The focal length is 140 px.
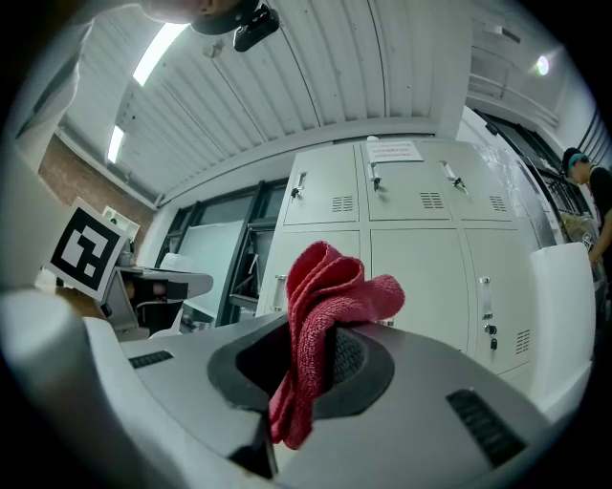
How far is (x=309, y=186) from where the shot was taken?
55.4cm

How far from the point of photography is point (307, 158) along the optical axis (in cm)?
64.6

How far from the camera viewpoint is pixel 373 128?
1.147m

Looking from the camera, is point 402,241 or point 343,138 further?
point 343,138

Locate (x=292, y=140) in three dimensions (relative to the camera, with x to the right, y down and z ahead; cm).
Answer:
(-16.2, -116.6, 148.0)

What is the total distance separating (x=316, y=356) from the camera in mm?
71

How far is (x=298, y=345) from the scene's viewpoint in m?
0.076

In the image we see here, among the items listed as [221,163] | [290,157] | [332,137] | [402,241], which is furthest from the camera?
[221,163]

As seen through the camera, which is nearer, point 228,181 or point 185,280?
point 185,280

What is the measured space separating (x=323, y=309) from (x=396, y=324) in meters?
0.326

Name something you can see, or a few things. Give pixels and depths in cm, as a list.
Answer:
- red cloth (325, 287): 8.3 cm

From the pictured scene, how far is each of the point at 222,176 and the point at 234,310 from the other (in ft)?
6.206

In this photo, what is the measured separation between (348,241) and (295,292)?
1.135 ft

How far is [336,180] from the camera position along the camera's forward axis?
52.1 cm

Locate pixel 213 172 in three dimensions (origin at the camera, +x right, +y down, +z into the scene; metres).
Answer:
(-1.499, -1.115, 1.983)

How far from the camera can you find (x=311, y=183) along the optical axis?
1.830ft

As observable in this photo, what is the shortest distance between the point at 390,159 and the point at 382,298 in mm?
593

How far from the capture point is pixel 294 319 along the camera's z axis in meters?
0.080
